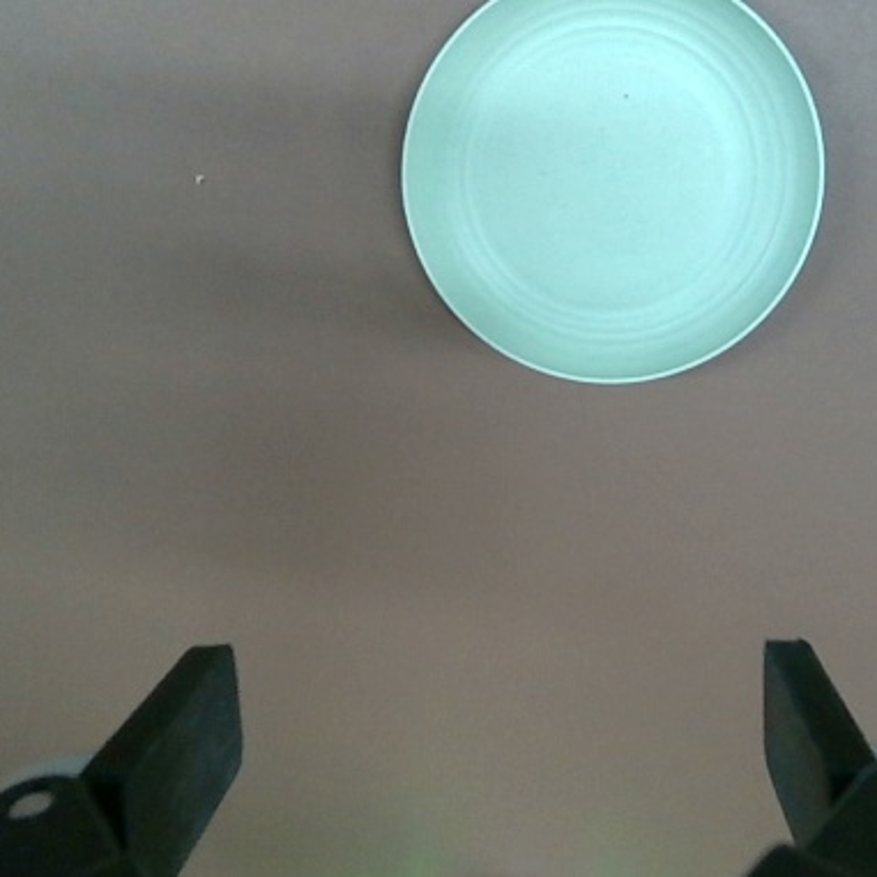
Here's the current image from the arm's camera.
How much farther forward along the gripper's pointing direction is the green plate at 613,171 than the fingertips?
=> 34.4 centimeters
Which way is the green plate at 613,171, left or right of the gripper jaws?
=> Right
